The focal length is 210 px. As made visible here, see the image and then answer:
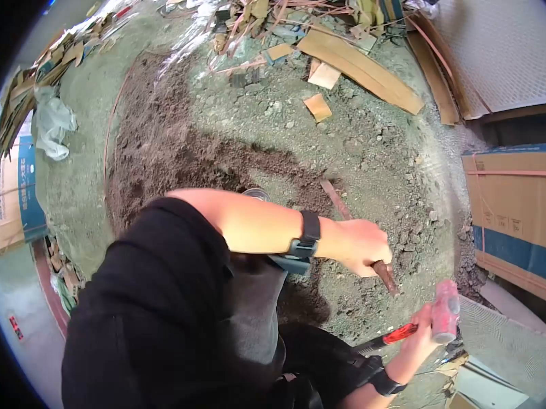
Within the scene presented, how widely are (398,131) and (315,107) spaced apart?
0.244m

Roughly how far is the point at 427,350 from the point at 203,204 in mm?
389

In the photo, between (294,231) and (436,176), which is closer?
(294,231)

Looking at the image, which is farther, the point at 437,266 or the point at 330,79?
the point at 437,266

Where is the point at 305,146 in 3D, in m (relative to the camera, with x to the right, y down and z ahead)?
(0.085, -0.156, 0.538)

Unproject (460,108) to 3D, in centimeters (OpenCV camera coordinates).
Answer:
(58.3, -31.7, 40.8)

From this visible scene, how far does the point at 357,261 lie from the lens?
0.865 feet

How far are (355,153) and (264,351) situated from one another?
0.512 meters

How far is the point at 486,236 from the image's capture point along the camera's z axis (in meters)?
0.406

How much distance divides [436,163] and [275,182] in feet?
1.610

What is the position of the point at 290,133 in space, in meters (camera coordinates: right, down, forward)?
(0.043, -0.187, 0.530)

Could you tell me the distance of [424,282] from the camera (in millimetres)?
549

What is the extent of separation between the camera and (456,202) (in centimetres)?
48.5

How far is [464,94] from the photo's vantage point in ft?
1.205

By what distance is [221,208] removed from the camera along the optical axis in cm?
22.8

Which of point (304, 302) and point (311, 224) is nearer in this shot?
point (311, 224)

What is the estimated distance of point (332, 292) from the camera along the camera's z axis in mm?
601

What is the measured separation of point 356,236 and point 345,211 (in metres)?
0.129

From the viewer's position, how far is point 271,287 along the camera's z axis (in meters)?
0.218

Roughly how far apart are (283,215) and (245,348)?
0.527ft

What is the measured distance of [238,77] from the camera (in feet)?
1.660
